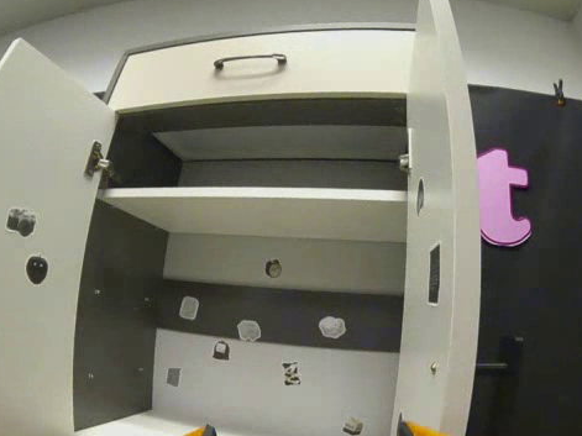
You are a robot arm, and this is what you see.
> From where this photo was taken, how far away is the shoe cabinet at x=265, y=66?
0.576 meters
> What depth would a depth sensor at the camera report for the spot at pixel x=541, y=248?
0.868 meters
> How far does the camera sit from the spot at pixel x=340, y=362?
0.707 meters
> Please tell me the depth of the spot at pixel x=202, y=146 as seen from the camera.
0.796 meters
